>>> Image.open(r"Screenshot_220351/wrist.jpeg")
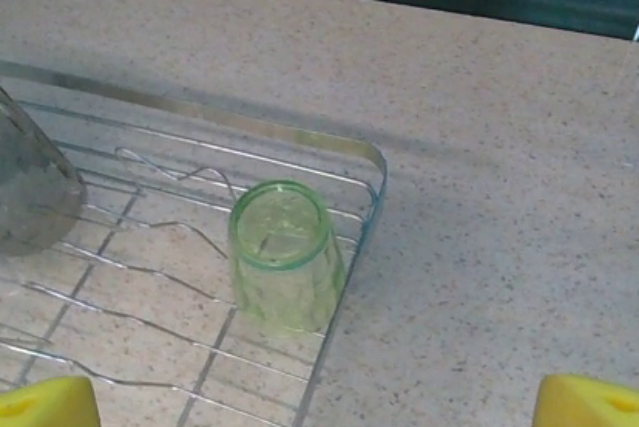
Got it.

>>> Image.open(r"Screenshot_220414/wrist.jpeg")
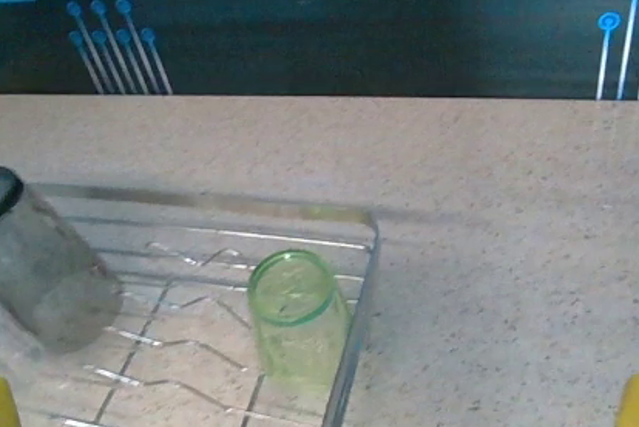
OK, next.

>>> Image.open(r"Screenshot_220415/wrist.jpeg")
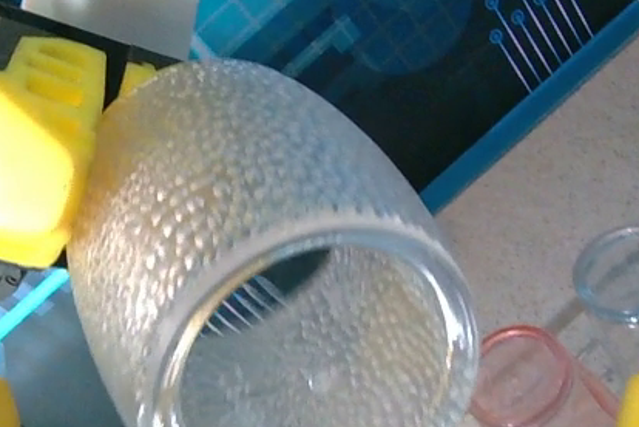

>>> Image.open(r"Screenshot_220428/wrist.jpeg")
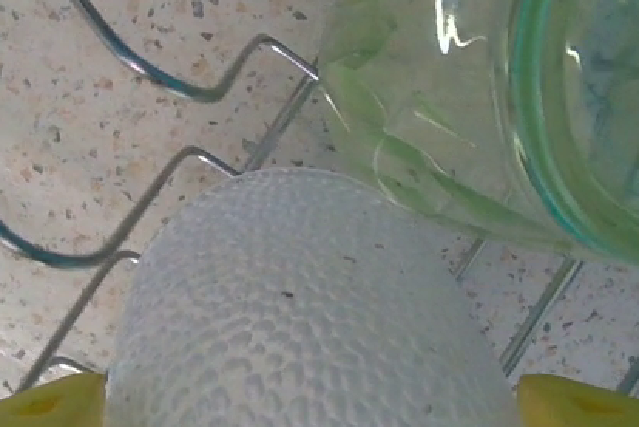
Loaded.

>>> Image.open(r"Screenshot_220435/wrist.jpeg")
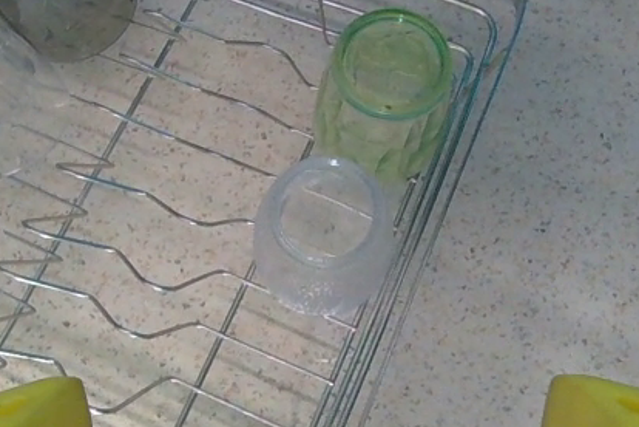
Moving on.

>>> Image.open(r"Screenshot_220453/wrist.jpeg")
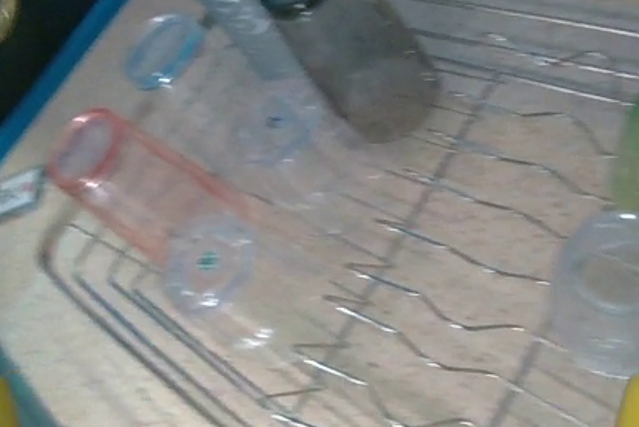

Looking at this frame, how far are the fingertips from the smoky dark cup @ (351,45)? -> Approx. 31.2 cm.
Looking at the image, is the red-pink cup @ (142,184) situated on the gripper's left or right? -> Left.
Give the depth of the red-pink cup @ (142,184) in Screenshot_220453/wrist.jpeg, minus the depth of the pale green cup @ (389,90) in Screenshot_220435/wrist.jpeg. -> 12.3 cm.
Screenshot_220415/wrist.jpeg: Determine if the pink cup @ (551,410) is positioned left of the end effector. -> No.
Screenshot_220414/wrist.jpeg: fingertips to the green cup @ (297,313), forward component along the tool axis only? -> Approx. 22.3 cm.
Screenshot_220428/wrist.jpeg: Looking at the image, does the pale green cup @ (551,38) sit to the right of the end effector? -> Yes.
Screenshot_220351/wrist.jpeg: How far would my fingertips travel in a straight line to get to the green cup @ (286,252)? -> Approx. 22.6 cm.
